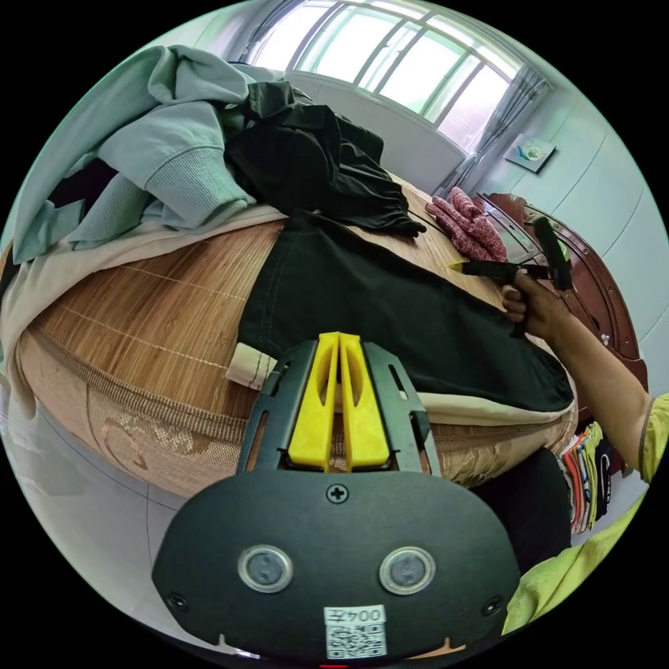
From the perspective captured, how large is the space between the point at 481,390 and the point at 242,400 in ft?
1.238

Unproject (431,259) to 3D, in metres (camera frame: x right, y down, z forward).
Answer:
(0.310, -0.271, 0.586)

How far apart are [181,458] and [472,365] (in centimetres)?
49.0

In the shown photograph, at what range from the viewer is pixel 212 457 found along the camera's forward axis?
0.145 metres

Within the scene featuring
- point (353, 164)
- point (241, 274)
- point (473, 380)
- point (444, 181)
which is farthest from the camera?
point (444, 181)

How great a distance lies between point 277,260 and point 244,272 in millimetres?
54

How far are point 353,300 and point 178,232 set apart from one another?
312 mm

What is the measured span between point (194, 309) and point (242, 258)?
0.123m

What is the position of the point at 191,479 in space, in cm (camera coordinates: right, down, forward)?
(-14.8, 13.9, 13.3)

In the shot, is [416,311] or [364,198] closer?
[416,311]

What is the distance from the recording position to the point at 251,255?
0.290 metres

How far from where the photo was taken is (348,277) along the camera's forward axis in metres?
0.332

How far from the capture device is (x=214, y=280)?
0.239 meters

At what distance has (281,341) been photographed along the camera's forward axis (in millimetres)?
218

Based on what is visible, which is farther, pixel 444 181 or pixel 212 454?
pixel 444 181

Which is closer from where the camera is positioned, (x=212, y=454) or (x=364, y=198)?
(x=212, y=454)

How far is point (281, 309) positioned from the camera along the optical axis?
0.241 m

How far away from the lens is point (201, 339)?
7.58 inches

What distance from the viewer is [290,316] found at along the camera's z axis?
0.798ft

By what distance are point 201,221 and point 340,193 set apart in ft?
1.262

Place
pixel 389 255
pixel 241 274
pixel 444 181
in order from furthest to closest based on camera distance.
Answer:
1. pixel 444 181
2. pixel 389 255
3. pixel 241 274

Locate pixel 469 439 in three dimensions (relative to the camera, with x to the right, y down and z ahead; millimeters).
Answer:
(220, 167, 262)

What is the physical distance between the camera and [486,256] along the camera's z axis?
33.10 inches
